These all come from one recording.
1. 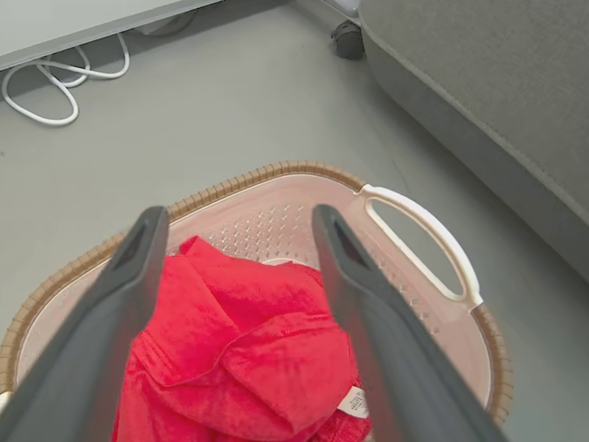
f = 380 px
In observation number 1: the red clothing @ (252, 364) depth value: 27.3 cm
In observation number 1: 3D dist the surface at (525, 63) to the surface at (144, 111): 46.0 cm
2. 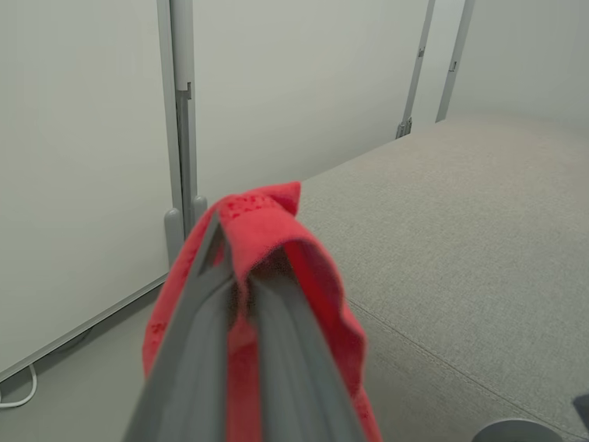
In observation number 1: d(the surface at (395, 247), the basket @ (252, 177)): 12.6 cm
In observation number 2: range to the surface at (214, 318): 6.9 cm
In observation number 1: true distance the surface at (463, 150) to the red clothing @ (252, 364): 35.6 cm
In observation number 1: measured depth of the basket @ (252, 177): 29.8 cm
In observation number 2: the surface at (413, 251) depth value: 52.2 cm
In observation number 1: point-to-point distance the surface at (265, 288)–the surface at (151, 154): 28.2 cm
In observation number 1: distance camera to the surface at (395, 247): 31.3 cm
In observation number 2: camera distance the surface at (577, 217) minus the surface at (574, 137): -39.4 cm
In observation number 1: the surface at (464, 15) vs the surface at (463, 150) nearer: the surface at (464, 15)
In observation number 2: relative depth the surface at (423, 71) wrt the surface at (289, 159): 39.1 cm
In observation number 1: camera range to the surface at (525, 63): 34.9 cm
